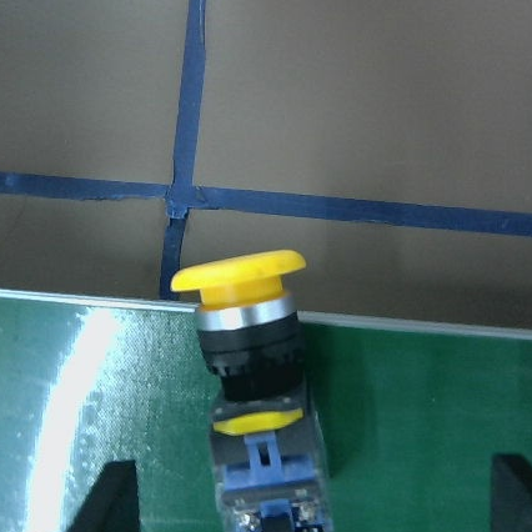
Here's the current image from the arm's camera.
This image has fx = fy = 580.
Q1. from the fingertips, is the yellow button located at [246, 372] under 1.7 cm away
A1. no

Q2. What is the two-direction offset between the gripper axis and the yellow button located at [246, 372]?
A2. left by 1.8 cm, up by 2.3 cm

